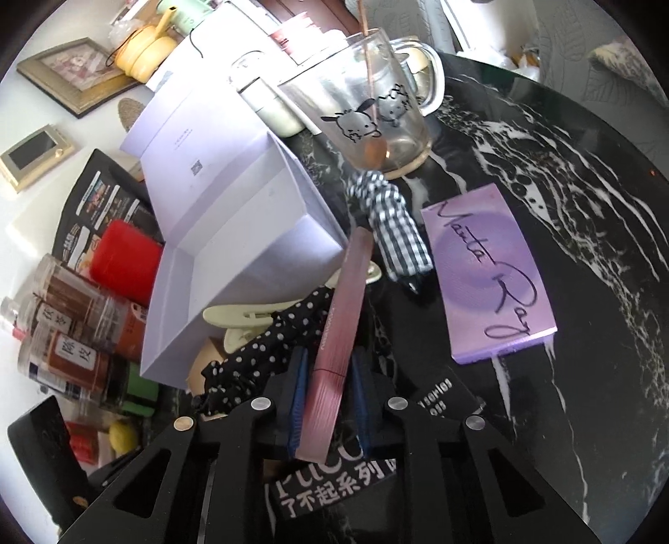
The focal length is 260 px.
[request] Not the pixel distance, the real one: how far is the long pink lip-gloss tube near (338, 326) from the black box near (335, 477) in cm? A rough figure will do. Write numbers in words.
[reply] seven centimetres
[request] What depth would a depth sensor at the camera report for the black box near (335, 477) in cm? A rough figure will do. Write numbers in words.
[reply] ten centimetres
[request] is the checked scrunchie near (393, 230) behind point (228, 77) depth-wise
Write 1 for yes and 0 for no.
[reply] 0
